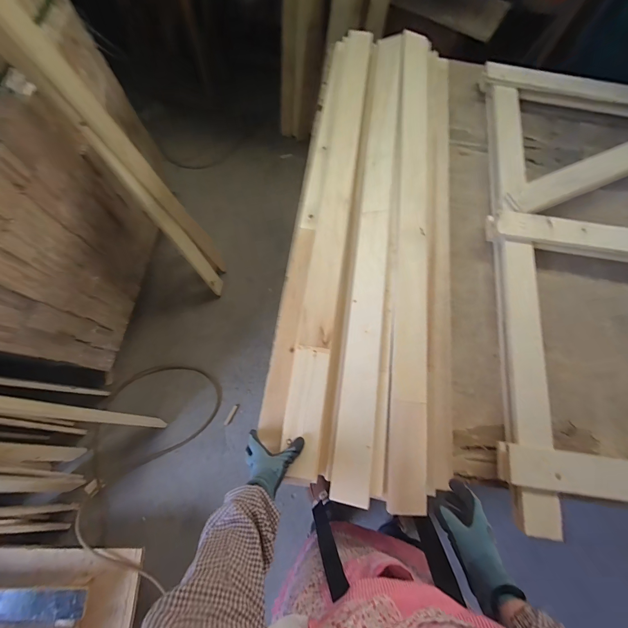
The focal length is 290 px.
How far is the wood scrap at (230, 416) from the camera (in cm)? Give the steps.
Edge pixels: (237, 404), (225, 426)
Real size ≈ 10.6 cm
Apparent size = √((237 − 225)² + (426 − 404)²) = 25 px
Depth = focal length × real size / apparent size = 290 × 10.6 / 25 = 123.0 cm
